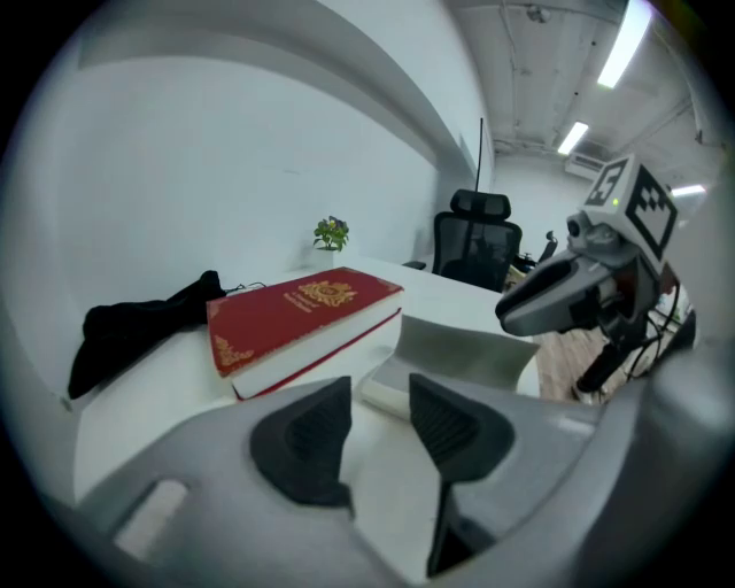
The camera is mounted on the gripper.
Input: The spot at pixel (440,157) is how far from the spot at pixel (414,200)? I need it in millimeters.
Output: 522 millimetres
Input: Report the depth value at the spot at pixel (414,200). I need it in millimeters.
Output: 904 millimetres
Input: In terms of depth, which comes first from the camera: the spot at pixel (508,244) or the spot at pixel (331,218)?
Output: the spot at pixel (331,218)
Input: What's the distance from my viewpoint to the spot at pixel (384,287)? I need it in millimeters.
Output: 284 millimetres
